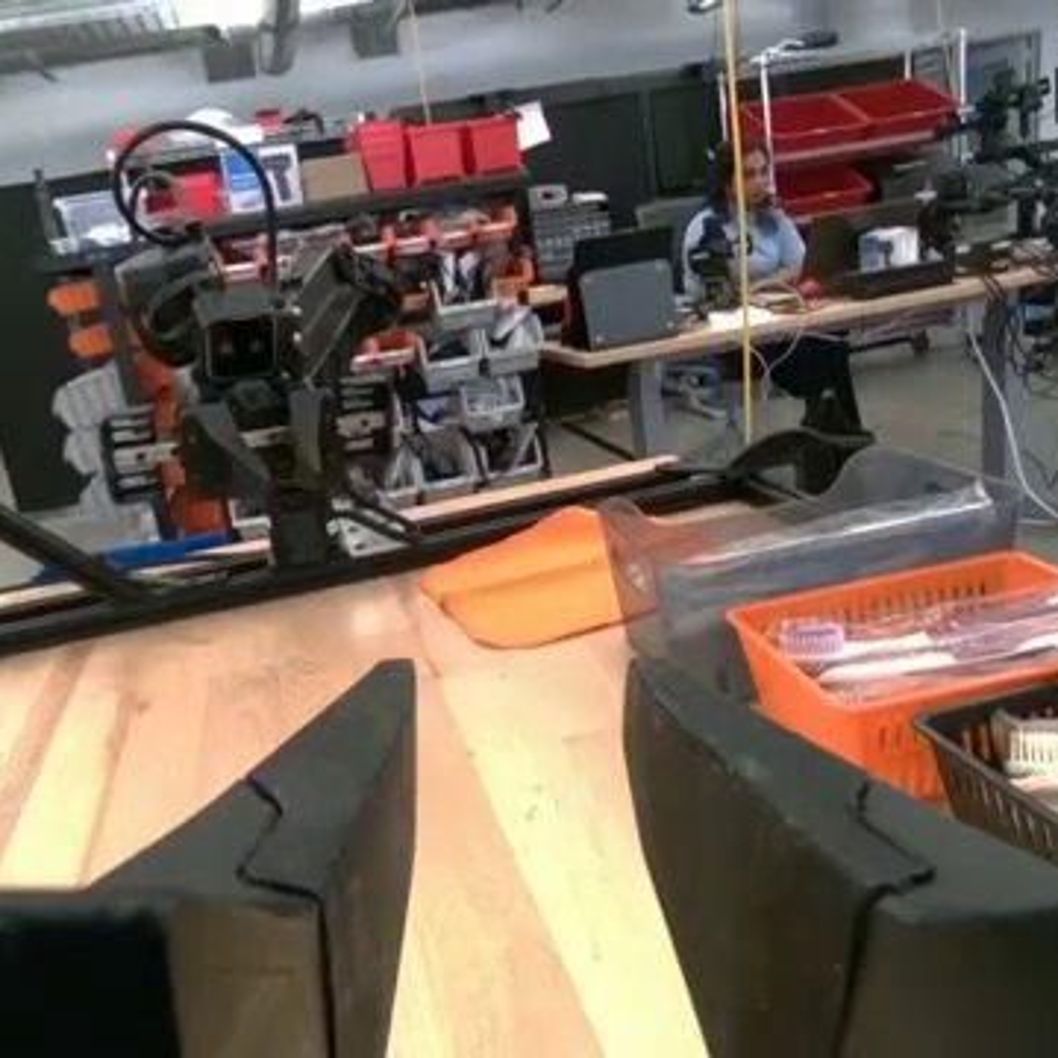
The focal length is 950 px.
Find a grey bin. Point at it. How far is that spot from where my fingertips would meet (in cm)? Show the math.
Where the fingertips would meet: at (516, 695), depth ~ 10.9 cm
Grey bin: at (677, 592), depth ~ 48.5 cm
Forward = object depth - fingertip depth = 48.5 - 10.9 = 37.6 cm
Right of the fingertips ~ 11.8 cm
Down from the fingertips ~ 1.1 cm
Straight-line distance = sqrt(forward**2 + right**2 + down**2) = sqrt(37.6**2 + 11.8**2 + 1.1**2) = 39.4 cm
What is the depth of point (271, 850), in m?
0.063
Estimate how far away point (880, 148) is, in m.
4.742
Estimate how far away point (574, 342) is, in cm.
239.6
